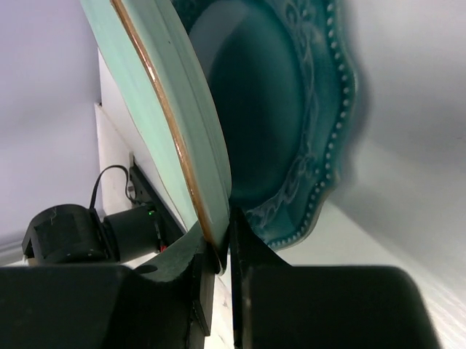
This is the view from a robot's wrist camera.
For alignment with the darker teal beaded plate at pixel (x=291, y=123), is a left correction of the hand required?
Nope
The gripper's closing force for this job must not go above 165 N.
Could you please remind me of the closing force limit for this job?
165 N.
The darker teal beaded plate at pixel (x=291, y=123): still ahead of the fingertips after they advance 0.02 m in the direction they face?
Yep
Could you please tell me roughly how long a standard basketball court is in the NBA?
An NBA basketball court is 94 feet long, or about 28.7 metres.
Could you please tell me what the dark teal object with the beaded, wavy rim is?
It is a plate.
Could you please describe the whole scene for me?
Black gripper fingers at the bottom are holding a pale green item with a brown edge, seen nearly side-on. Behind it, a dark teal plate with a beaded, wavy rim rests on a whitish surface. A black rounded device with a cable is at the left.
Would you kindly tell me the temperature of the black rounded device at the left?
I'm sorry, but its temperature can't be told from a photo.
